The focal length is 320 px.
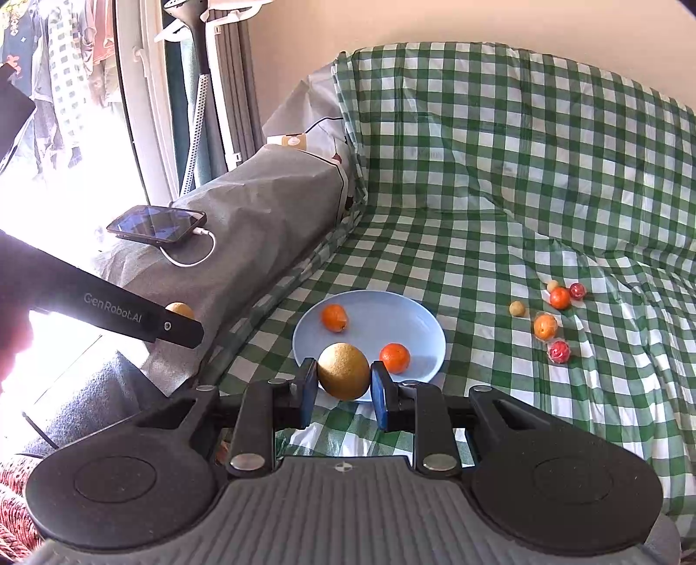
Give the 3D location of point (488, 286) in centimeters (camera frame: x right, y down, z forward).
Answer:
(23.8, -1.3, 51.3)

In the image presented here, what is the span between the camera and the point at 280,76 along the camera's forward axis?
2.688ft

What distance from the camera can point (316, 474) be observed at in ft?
0.179

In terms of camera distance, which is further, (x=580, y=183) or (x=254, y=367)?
(x=580, y=183)

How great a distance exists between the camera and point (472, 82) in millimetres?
550

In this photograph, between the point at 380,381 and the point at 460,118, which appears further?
the point at 460,118

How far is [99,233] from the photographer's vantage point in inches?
14.55

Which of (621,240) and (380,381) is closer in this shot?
(380,381)

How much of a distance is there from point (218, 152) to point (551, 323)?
940 mm

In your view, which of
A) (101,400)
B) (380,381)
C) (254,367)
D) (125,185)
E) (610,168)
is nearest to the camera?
(380,381)

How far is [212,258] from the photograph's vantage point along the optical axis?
1.298ft

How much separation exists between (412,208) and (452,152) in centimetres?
16.0

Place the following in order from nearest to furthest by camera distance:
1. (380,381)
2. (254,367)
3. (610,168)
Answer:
(380,381) → (254,367) → (610,168)

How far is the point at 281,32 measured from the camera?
2.388ft

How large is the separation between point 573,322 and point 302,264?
46.4cm

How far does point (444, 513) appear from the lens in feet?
0.141

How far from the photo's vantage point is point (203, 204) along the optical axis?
0.431 metres

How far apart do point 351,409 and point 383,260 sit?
1.005 ft

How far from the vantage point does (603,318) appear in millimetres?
424

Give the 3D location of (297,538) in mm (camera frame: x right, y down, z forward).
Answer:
(-8, 37, 39)

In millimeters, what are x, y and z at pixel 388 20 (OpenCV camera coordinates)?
(106, -712, 618)

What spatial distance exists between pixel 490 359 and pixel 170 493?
420 mm

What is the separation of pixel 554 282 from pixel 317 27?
88.6 cm
